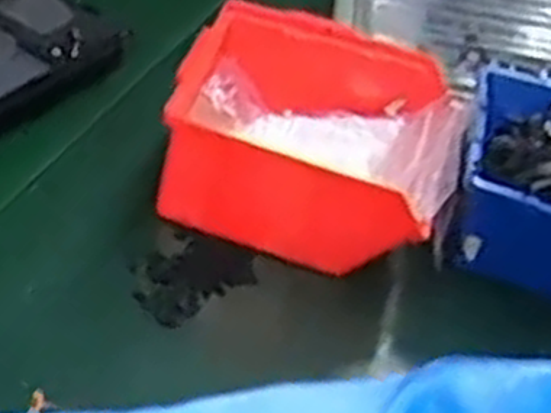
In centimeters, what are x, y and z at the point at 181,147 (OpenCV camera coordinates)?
(-4.3, -2.8, 51.9)

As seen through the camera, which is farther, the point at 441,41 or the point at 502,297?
the point at 441,41

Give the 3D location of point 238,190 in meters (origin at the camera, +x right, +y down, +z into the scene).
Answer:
(-0.018, -0.008, 0.529)

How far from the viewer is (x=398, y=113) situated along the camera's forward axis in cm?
60.3

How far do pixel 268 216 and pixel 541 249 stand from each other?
12.8cm

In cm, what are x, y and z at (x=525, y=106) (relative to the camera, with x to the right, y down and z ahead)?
(12.7, -5.2, 60.3)

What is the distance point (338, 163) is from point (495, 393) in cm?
30.1

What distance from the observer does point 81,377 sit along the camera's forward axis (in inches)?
18.89

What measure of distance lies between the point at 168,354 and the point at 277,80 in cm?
18.7

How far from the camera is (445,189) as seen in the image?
530 mm

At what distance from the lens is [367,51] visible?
0.594 m

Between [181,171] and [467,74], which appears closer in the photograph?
[181,171]

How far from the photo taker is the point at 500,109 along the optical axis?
59.8cm

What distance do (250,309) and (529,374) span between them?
24.7 centimetres

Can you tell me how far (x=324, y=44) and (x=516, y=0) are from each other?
134 millimetres

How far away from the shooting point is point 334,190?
51.4 centimetres

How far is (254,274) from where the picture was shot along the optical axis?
54.7 cm

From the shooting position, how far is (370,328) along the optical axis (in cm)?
54.3

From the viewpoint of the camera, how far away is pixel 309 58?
60.5cm

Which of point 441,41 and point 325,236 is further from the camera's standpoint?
point 441,41

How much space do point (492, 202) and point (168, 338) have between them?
0.531 feet
